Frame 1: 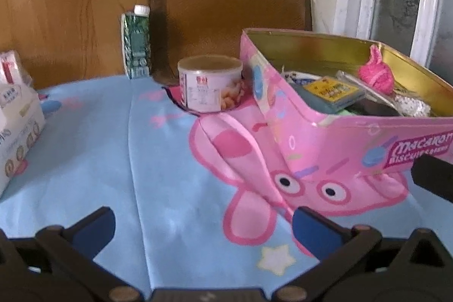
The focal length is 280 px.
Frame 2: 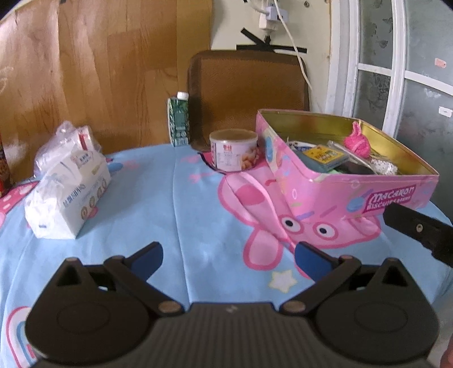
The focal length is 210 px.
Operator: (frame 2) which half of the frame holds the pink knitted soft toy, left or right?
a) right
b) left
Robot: a
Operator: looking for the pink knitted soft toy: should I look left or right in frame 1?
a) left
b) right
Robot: b
